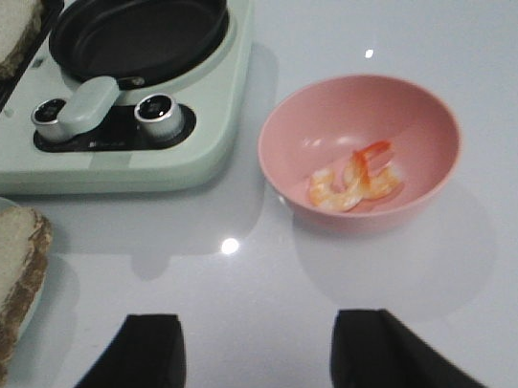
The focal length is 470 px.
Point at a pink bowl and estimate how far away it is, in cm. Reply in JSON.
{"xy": [335, 117], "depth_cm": 36.5}
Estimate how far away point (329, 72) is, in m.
0.45
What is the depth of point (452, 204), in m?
0.34
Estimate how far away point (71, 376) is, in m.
0.32
